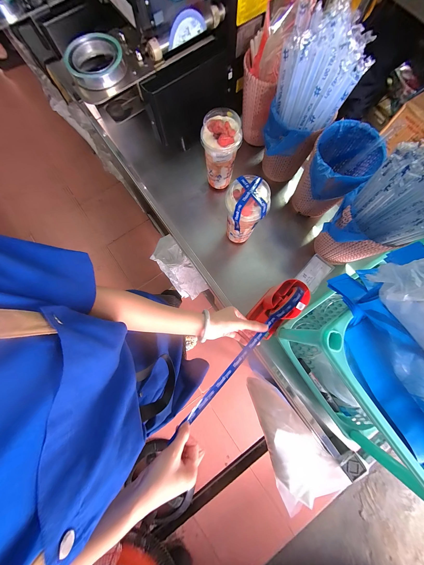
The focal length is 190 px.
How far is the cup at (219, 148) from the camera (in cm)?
49.3
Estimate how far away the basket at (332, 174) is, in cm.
47.9
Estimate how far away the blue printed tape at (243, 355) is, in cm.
38.6
